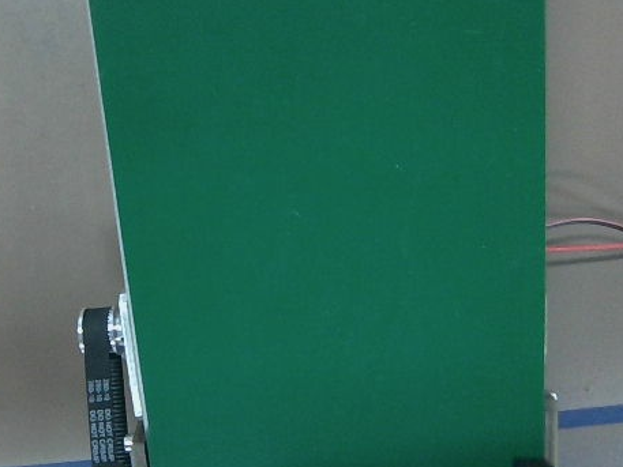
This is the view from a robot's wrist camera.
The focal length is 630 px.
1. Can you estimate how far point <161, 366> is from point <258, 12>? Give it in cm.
13 centimetres
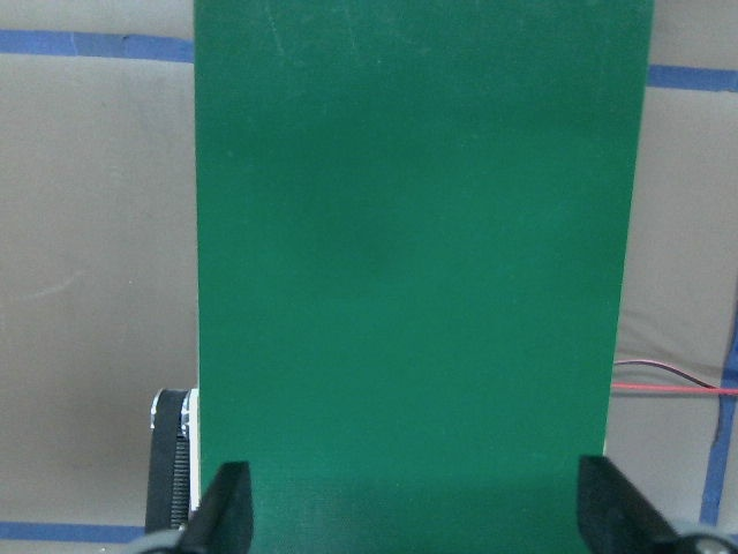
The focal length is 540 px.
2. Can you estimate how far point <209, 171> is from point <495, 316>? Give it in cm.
11 centimetres
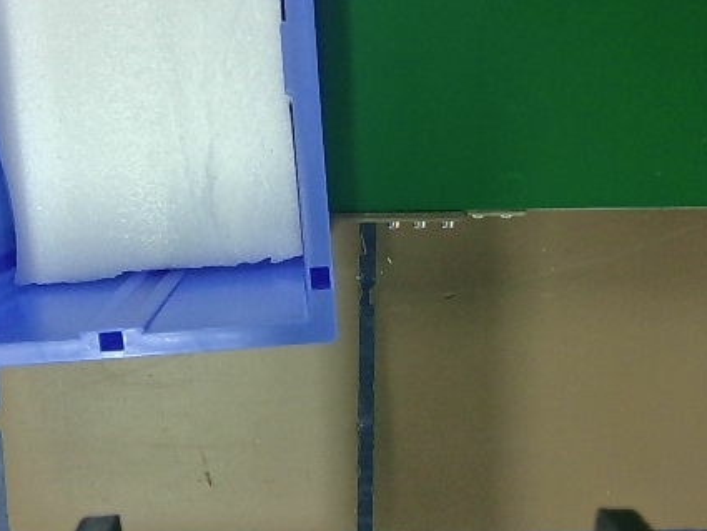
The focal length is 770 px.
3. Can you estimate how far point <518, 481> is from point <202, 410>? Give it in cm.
21 centimetres
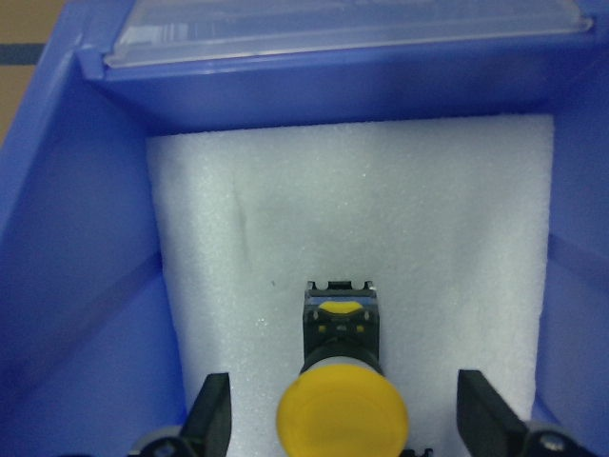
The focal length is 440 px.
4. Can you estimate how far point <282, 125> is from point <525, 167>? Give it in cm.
10 centimetres
